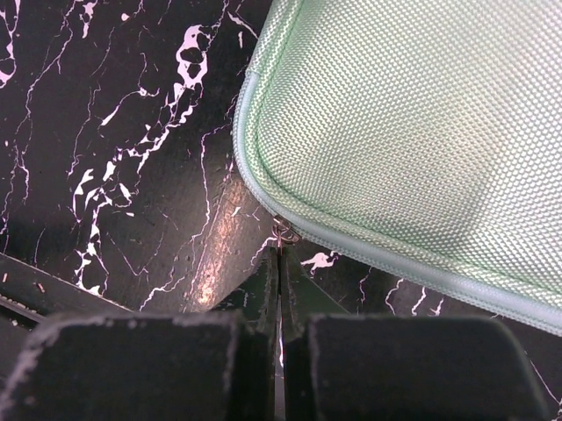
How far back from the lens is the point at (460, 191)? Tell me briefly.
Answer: 14 centimeters or so.
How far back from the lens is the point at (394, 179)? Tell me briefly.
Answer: Around 14 centimeters.
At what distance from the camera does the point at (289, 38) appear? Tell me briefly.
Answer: Looks like 14 centimeters.
